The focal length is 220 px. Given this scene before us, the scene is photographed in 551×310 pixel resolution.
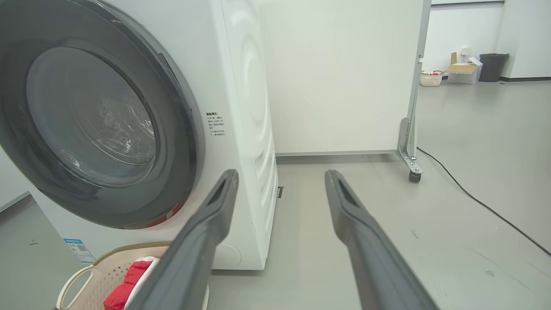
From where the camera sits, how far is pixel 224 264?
1.900 feet

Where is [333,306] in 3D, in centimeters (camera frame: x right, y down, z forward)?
(13.0, 34.3, 50.2)

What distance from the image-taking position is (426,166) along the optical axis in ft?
3.26

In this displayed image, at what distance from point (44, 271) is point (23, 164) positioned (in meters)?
0.51

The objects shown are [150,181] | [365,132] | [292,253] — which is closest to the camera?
[150,181]

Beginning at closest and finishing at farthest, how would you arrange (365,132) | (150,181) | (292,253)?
(150,181) → (292,253) → (365,132)

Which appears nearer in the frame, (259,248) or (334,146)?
(259,248)

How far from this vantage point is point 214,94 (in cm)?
37.1

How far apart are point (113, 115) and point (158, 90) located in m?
0.16

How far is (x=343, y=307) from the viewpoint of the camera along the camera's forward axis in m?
0.50

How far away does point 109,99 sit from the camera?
15.81 inches

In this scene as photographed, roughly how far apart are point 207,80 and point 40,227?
3.619 ft

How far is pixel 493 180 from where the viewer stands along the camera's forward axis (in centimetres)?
85.0

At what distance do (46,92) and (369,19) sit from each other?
0.86 m

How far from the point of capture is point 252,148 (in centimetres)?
49.8

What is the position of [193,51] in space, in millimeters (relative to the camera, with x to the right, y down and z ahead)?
(-127, -159, 339)

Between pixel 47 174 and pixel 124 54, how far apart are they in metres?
0.32

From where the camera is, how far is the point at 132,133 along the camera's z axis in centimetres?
44.1

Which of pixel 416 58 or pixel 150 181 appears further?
pixel 416 58

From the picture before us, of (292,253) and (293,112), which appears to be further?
(293,112)

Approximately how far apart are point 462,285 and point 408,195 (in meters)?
0.36

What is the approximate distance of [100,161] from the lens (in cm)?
47.8

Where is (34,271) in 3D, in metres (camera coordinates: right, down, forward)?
(-0.791, 0.382, 0.671)
